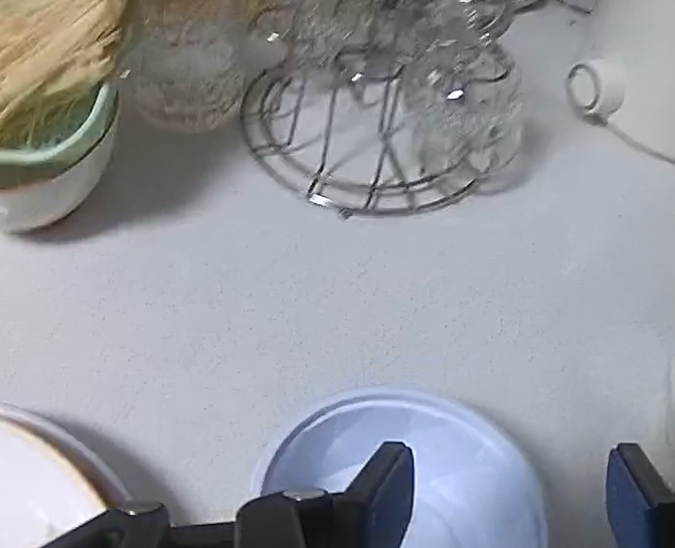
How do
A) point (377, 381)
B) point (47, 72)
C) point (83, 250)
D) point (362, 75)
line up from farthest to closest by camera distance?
point (362, 75) → point (83, 250) → point (377, 381) → point (47, 72)

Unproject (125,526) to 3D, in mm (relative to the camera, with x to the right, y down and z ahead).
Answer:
(-30, 33, 95)

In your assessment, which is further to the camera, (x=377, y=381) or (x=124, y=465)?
(x=377, y=381)

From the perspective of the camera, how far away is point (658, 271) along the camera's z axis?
1.416ft

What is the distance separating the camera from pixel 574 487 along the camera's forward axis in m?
0.34

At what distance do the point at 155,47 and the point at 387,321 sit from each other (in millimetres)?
211

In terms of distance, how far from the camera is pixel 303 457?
0.30 meters

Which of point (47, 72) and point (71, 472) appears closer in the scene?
point (71, 472)

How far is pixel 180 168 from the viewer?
45.5 cm

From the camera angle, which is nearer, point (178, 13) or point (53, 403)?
point (53, 403)

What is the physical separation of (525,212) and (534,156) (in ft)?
0.18

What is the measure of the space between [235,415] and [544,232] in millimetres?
217

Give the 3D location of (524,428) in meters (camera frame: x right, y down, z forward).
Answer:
(0.091, 0.077, 0.360)

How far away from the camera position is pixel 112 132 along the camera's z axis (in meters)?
0.39

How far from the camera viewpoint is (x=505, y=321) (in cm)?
40.2

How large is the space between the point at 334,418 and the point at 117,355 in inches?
5.21

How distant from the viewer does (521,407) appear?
0.37m

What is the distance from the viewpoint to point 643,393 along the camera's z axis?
14.80 inches

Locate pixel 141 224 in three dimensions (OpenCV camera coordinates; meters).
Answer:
(-0.114, -0.028, 0.425)

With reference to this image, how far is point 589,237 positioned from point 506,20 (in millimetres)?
153

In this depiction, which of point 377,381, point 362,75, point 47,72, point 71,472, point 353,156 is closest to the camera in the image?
point 71,472

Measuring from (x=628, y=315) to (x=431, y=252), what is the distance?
120 mm

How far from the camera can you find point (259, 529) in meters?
0.10
